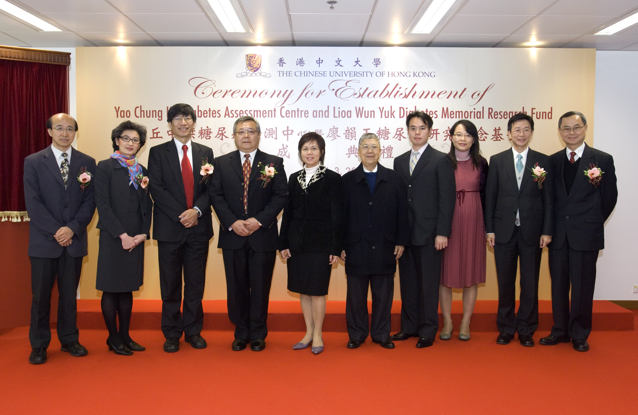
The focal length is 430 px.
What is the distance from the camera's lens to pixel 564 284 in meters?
3.71

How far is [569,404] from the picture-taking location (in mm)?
2680

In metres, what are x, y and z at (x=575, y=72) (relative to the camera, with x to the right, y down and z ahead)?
(2.92, -1.54, 4.86)

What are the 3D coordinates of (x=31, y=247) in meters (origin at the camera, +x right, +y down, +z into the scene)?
(-2.28, 0.32, 3.38)

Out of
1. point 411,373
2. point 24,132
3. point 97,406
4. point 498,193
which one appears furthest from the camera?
point 24,132

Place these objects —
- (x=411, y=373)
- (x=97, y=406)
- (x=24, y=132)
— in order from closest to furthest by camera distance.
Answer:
(x=97, y=406) < (x=411, y=373) < (x=24, y=132)

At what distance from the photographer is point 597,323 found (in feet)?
13.8

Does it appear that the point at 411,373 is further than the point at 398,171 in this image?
No

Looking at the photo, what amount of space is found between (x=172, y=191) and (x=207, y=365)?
4.59 ft

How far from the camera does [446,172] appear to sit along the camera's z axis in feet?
11.7

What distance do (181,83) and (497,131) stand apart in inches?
144

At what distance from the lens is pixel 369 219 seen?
3.50 metres

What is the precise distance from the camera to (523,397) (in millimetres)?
2775

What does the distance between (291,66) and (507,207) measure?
278 cm

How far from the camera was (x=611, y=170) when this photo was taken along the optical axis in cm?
363

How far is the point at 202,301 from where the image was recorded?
4.80m

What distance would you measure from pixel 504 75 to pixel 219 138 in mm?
3325

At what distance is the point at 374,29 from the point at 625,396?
384 centimetres

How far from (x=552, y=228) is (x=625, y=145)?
240 cm

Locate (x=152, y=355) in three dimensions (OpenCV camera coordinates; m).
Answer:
(-1.36, 1.20, 3.47)

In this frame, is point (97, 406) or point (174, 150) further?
point (174, 150)

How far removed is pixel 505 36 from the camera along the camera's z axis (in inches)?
185

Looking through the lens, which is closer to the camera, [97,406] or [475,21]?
[97,406]
